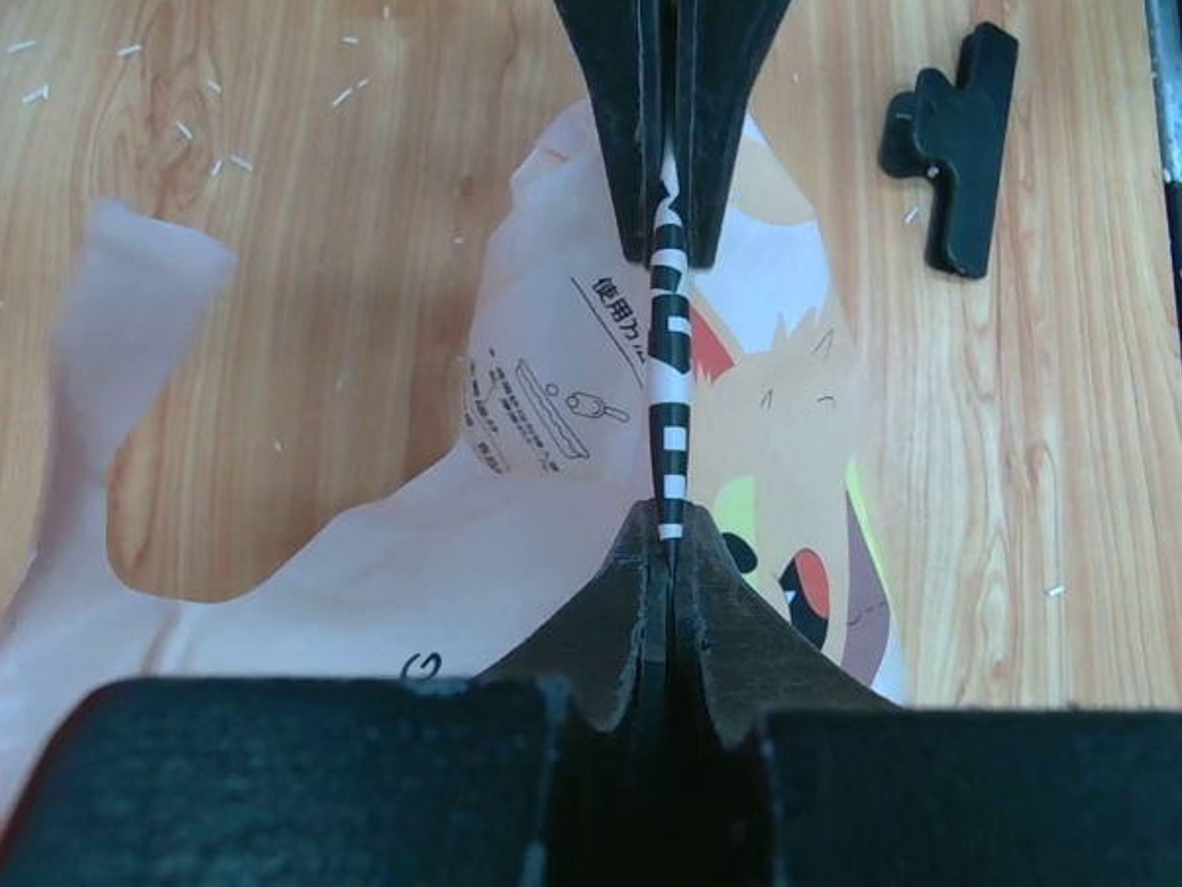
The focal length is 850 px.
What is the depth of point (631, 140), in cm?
11.8
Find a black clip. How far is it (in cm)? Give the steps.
Location: (943, 126)
Edge pixels: (881, 137), (1002, 154)
Apparent size = sqrt((1002 - 881)**2 + (154 - 137)**2) = 122 px
True size ~ 4.4 cm
Depth = focal length * true size / apparent size = 850 * 4.4 / 122 = 30.7 cm
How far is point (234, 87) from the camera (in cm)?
30.5
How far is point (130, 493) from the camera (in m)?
0.273
